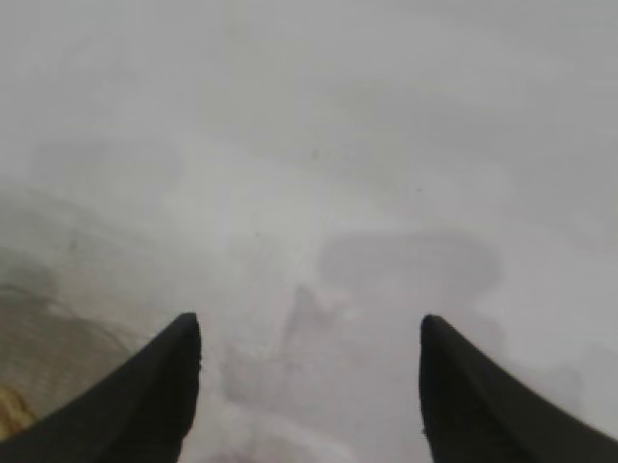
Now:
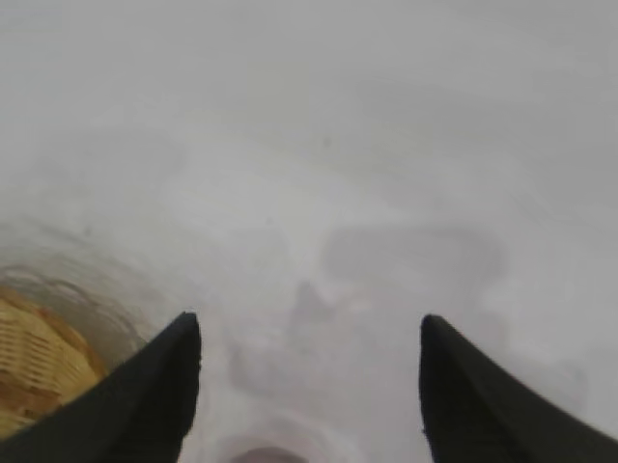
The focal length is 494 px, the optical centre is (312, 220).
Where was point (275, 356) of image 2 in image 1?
[270, 367]
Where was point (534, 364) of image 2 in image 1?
[531, 365]
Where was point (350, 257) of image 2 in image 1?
[342, 263]
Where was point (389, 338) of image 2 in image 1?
[385, 344]
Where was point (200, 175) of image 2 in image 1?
[188, 185]
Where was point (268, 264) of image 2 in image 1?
[260, 274]
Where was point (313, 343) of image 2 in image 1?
[308, 353]
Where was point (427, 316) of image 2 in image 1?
on the gripper
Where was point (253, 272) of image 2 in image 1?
[245, 282]
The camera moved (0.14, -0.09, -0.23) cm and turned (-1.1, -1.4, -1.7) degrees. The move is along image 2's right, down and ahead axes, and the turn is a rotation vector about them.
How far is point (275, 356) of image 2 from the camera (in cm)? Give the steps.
In image 1: (270, 367)
Lens distortion: small
Without the rotation = (270, 367) rotated by (1.1, 1.4, 1.7) degrees = (278, 355)
Shift in x = 278 − 275 = 3 px, too small to triangulate
Depth by eye ≈ 23.4 cm
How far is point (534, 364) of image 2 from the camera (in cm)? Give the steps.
In image 1: (531, 365)
Lens distortion: small
Without the rotation = (531, 365) rotated by (1.1, 1.4, 1.7) degrees = (540, 363)
Shift in x = 540 − 534 = 6 px, too small to triangulate
Depth by eye ≈ 21.1 cm
